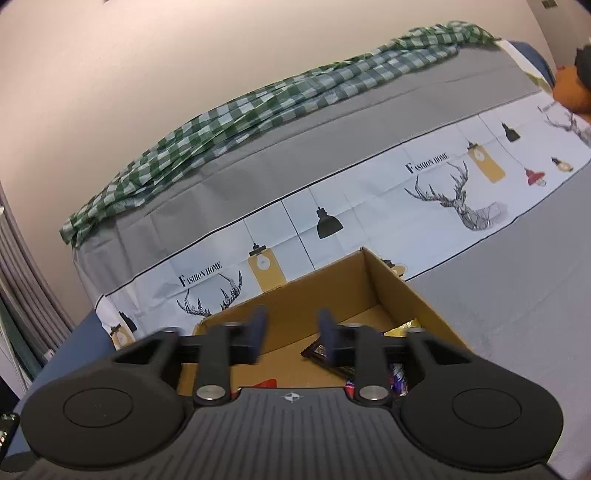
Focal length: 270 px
distance camera to the point at (195, 304): 63.6 cm.
d(the point at (270, 62), the point at (309, 26)): 19.1 cm.
distance from camera to the point at (309, 26): 68.0 cm.
the point at (227, 242) to the point at (330, 464) dist: 61.1 cm.
